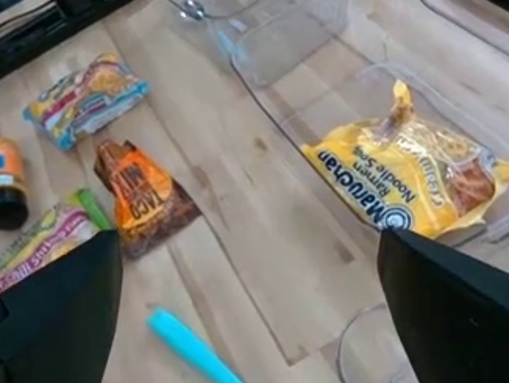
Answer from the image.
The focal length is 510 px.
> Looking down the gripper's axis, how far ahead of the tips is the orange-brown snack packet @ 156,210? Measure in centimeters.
34.8 cm ahead.
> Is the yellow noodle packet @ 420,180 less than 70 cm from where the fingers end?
yes
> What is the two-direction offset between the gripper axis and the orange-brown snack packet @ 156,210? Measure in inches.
It's 2.6 in to the left and 5.9 in down.
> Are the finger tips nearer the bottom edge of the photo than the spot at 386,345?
No.
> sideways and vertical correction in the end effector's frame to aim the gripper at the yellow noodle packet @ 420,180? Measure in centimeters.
To line the gripper up with the yellow noodle packet @ 420,180 in its own frame, it should move 13.8 cm to the right and 8.0 cm down.
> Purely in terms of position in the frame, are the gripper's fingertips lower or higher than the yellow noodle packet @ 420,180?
The gripper's fingertips are lower in the frame.
